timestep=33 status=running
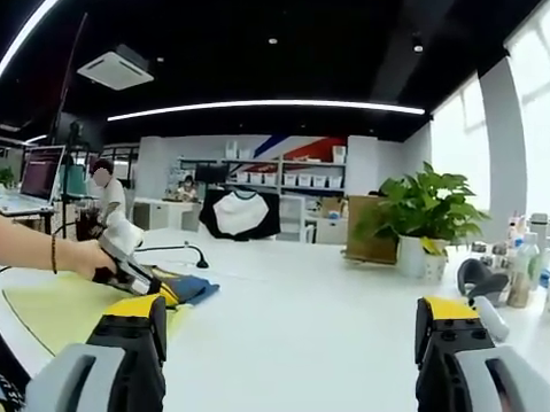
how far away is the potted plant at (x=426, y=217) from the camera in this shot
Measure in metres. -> about 0.60 m
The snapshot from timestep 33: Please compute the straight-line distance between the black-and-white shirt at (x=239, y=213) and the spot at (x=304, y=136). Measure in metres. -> about 4.45 m
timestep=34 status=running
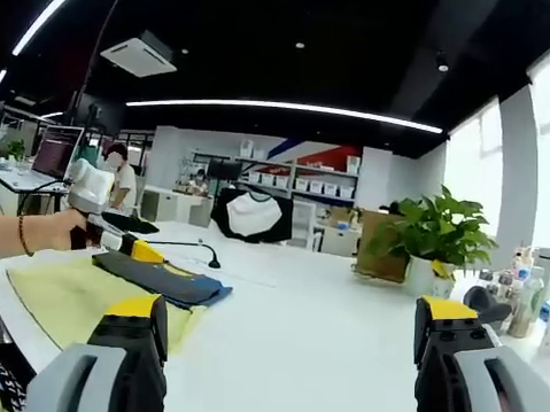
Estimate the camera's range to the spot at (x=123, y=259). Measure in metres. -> about 0.53 m
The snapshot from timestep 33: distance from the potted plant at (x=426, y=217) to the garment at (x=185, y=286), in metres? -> about 0.67 m
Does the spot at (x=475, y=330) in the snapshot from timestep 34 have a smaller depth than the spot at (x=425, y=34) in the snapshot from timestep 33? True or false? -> true
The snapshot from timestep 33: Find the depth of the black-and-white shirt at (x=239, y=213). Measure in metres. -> about 1.37 m
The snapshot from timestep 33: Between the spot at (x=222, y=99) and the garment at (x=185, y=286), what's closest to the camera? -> the garment at (x=185, y=286)
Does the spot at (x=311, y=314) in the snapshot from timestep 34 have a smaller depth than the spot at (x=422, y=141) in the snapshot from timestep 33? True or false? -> true
